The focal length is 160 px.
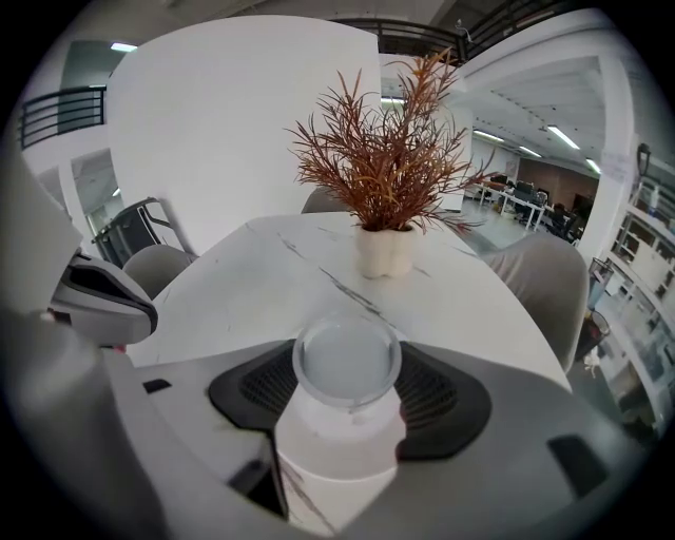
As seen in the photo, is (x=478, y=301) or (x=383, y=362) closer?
(x=383, y=362)

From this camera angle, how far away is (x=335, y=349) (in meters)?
0.084

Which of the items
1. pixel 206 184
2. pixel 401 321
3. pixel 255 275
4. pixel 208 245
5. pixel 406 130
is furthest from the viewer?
pixel 208 245

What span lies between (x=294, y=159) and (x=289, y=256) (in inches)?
46.83

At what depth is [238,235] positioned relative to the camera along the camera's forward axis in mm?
450

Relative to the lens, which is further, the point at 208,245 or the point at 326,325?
the point at 208,245

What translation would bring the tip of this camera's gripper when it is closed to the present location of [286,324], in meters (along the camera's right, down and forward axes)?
(-0.058, 0.017, 0.081)

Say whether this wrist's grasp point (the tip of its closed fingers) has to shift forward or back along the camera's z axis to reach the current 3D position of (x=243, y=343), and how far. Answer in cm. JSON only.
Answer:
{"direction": "forward", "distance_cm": 5.8}

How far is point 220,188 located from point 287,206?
0.708 m

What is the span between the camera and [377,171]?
0.152 meters

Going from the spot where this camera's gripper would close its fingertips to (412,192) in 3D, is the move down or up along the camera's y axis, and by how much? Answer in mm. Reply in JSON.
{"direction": "up", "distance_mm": 135}

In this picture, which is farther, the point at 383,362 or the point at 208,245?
the point at 208,245

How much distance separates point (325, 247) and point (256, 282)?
0.520 ft

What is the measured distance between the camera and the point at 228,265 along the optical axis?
0.314m

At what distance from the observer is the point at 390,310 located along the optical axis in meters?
0.195

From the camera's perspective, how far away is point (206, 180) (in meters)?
1.176

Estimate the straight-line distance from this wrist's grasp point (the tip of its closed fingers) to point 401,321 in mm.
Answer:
112

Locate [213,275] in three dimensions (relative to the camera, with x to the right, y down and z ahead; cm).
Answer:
(-26.2, 1.6, 28.5)

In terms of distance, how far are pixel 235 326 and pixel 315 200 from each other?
2.520 ft

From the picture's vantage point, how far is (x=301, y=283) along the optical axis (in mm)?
251

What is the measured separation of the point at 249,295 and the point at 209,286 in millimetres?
110

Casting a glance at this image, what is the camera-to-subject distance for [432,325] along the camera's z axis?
171 mm

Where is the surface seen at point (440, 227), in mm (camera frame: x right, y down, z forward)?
(288, -117, 401)

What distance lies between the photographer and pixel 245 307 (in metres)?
0.213

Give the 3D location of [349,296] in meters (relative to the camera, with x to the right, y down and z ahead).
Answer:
(0.015, 0.040, 0.221)

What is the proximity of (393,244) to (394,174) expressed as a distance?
0.308 ft

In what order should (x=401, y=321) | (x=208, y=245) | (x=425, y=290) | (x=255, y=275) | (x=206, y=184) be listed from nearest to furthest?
(x=401, y=321) → (x=425, y=290) → (x=255, y=275) → (x=206, y=184) → (x=208, y=245)
